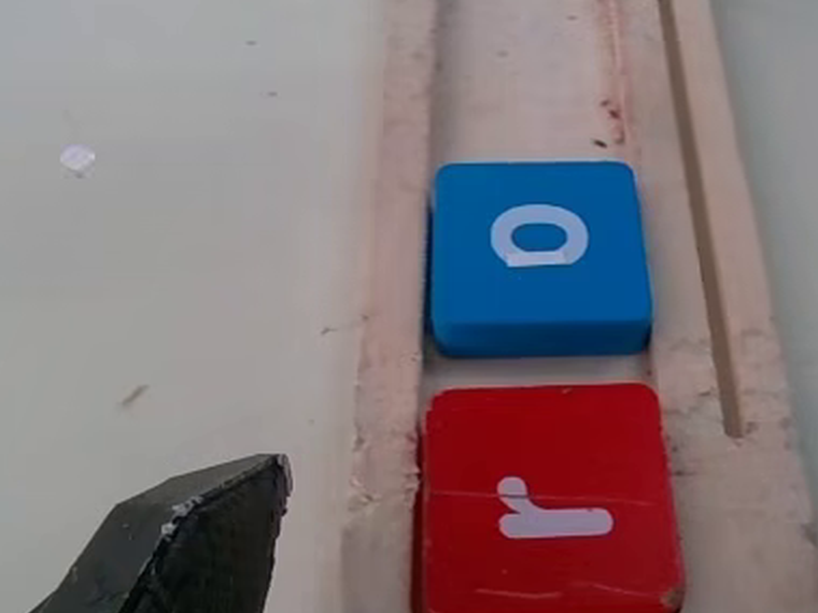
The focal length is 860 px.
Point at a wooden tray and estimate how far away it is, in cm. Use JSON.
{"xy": [547, 26], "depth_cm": 16.4}
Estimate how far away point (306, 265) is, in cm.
13.8
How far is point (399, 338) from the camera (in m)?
0.124
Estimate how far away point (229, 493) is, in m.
0.082
